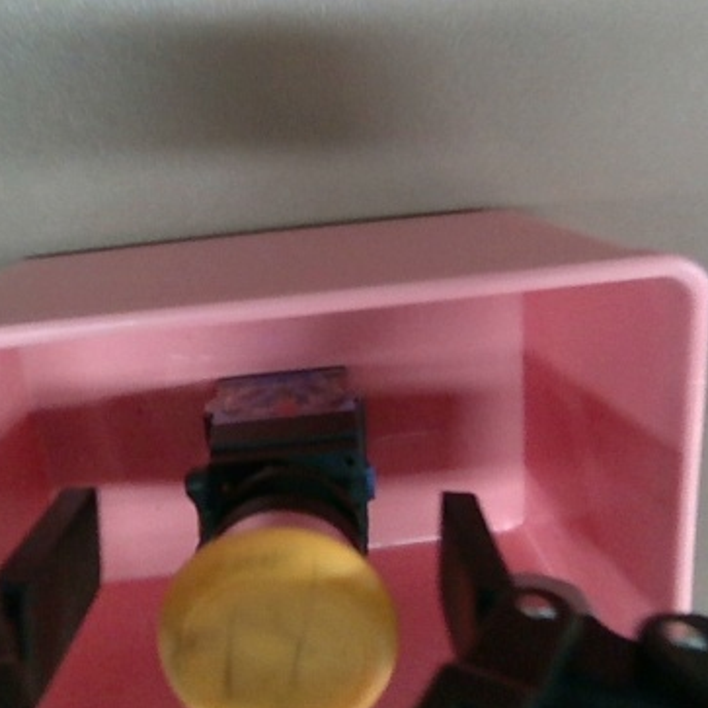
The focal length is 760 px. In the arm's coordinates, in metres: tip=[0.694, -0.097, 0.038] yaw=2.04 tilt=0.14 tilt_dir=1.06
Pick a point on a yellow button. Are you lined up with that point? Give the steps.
Yellow button: pixel (277, 623)
Spot straight below the gripper: (275, 525)
Offset right in the image ≈ -0.001 m
Offset up in the image ≈ 0.012 m, after correcting for the viewing angle (in raw pixels, the point is below the landing spot)
Image right, in the arm's axes = (cos(yaw), sin(yaw)) = (cos(2.04), sin(2.04)) = (-0.452, 0.892)
Image up, in the arm's axes = (-sin(yaw), cos(yaw)) = (-0.892, -0.452)
Move = offset right × image right + offset up × image up = -0.001 × (-0.452, 0.892) + 0.012 × (-0.892, -0.452) = (-0.010, -0.006) m
New position = tip + move = (0.694, -0.097) + (-0.010, -0.006) = (0.684, -0.103) m
Distance to move = √((-0.010)² + (-0.006)²) = 0.012 m
Lined up (within 0.02 m)? 0.012 < 0.02, so yes
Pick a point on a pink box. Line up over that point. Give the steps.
Pink box: pixel (521, 354)
Spot straight below the gripper: (275, 525)
Offset right in the image ≈ 0.067 m
Offset up in the image ≈ 0.022 m
Image right, in the arm's axes = (cos(yaw), sin(yaw)) = (cos(2.04), sin(2.04)) = (-0.452, 0.892)
Image up, in the arm's axes = (-sin(yaw), cos(yaw)) = (-0.892, -0.452)
Move = offset right × image right + offset up × image up = 0.067 × (-0.452, 0.892) + 0.022 × (-0.892, -0.452) = (-0.050, 0.050) m
New position = tip + move = (0.694, -0.097) + (-0.050, 0.050) = (0.644, -0.047) m
Distance to move = √((-0.050)² + 0.050²) = 0.071 m
Lined up to begin with (within 0.02 m)? 0.071 ≥ 0.02, so no
